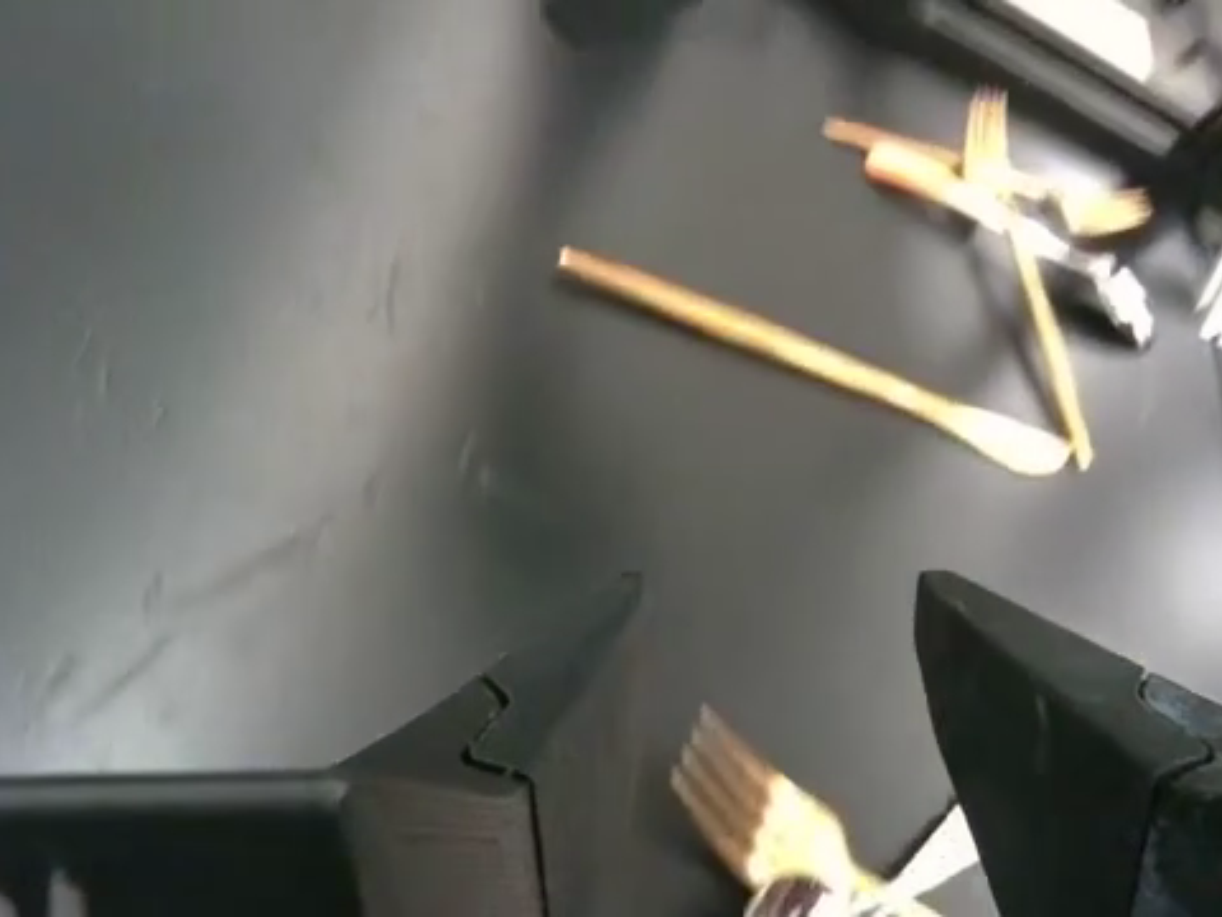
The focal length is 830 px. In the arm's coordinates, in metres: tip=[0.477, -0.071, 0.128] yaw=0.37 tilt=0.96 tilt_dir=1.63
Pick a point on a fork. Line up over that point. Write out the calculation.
Fork: pixel (772, 831)
Going straight down, the gripper lands at: (550, 778)
Gap right in the image: about 0.058 m
Gap up in the image: about -0.010 m
Image right, in the arm's axes = (cos(yaw), sin(yaw)) = (cos(0.37), sin(0.37)) = (0.932, 0.362)
Image up, in the arm's axes = (-sin(yaw), cos(yaw)) = (-0.362, 0.932)
Move = gap right * image right + gap up * image up = 0.058 * (0.932, 0.362) + (-0.010) * (-0.362, 0.932) = (0.058, 0.012) m
Goal = tip + move = (0.477, -0.071) + (0.058, 0.012) = (0.535, -0.059) m
Distance to move = sqrt(0.058^2 + 0.012^2) = 0.059 m
Lined up already (within 0.02 m)? 0.059 >= 0.02, so no
